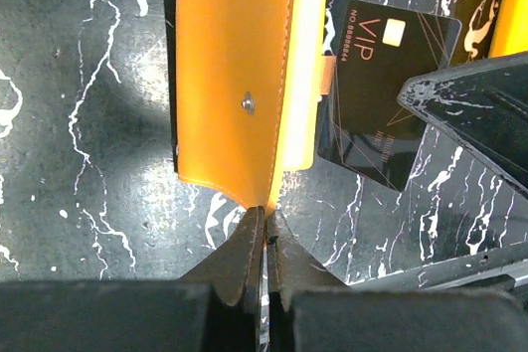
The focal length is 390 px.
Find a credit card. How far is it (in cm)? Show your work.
Pixel: (390, 44)
Opposite edges: (353, 170), (407, 10)
Span in pixels = sqrt((407 - 353)^2 + (170 - 10)^2) = 169 px
Actual span: about 8.3 cm
Distance = focal length * actual span / span in pixels = 390 * 8.3 / 169 = 19.2 cm
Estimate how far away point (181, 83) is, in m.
0.170
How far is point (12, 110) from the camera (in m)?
0.163
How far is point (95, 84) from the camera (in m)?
0.174
